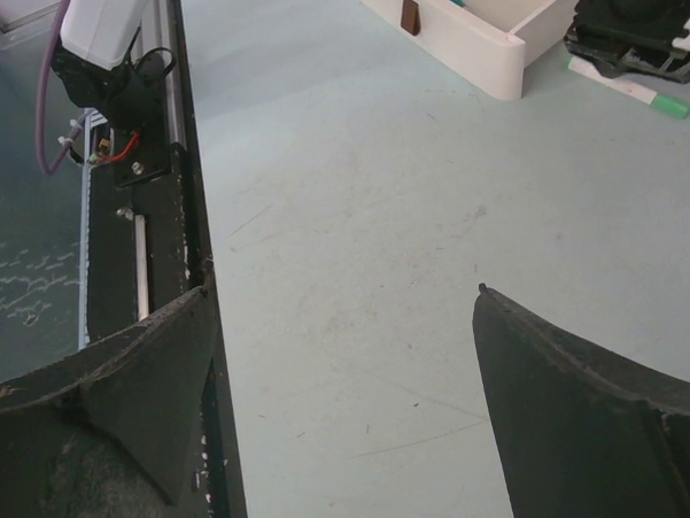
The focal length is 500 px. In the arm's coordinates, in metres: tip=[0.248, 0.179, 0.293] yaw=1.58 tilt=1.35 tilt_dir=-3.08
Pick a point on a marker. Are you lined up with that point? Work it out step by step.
Marker: pixel (674, 107)
Spot straight below the gripper: (427, 414)
Error right in the picture: about 0.245 m
Error up in the picture: about 0.257 m
Picture right, in the arm's axes = (cos(yaw), sin(yaw)) = (cos(1.58), sin(1.58)) = (-0.009, 1.000)
Picture up, in the arm's axes = (-sin(yaw), cos(yaw)) = (-1.000, -0.009)
Move = error right * picture right + error up * picture up = 0.245 * (-0.009, 1.000) + 0.257 * (-1.000, -0.009) = (-0.259, 0.243) m
Target = tip + move = (0.248, 0.179) + (-0.259, 0.243) = (-0.011, 0.422) m
Length of the move = sqrt((-0.259)^2 + 0.243^2) = 0.355 m
Lined up (within 0.02 m)? 0.355 >= 0.02, so no
